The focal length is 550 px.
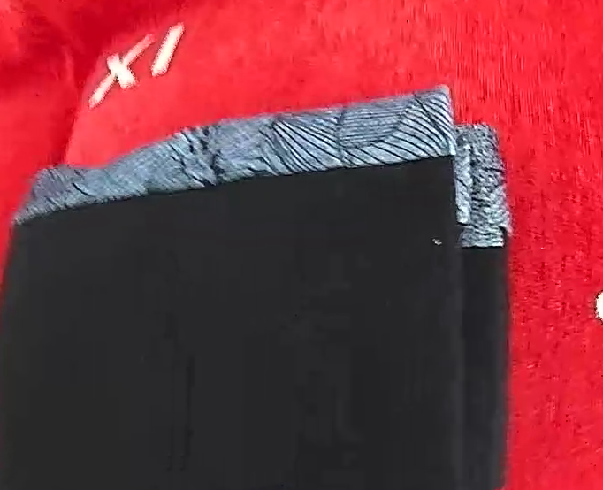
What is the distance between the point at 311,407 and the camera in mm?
177

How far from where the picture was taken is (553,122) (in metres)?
0.24

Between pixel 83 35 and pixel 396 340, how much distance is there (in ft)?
1.29

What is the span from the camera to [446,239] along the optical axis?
6.85 inches

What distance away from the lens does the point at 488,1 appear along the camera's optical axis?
0.28 m

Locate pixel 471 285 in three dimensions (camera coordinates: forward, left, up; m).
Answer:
(0.176, -0.057, -0.013)

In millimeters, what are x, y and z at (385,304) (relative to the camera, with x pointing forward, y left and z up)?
(177, -28, -20)

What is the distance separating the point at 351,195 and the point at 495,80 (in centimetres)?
12.5

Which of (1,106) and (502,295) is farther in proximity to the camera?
(1,106)

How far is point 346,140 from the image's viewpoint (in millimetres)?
196

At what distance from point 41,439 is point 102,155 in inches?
8.59

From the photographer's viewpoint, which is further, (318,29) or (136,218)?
(318,29)

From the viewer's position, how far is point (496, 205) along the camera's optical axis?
19.9cm

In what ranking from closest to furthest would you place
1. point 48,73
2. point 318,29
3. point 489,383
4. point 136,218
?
1. point 489,383
2. point 136,218
3. point 318,29
4. point 48,73

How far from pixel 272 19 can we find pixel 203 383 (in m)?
0.25

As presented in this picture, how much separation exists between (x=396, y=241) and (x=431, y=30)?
6.55 inches

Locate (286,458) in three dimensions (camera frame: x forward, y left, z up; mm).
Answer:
(175, 6, -72)

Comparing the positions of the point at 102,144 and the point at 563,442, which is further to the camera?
the point at 102,144

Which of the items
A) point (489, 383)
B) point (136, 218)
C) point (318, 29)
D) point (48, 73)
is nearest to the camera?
point (489, 383)

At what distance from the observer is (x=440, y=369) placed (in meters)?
0.16

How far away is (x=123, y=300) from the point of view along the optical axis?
0.746 feet

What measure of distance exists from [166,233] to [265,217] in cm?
4.8

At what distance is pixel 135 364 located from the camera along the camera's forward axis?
8.53 inches
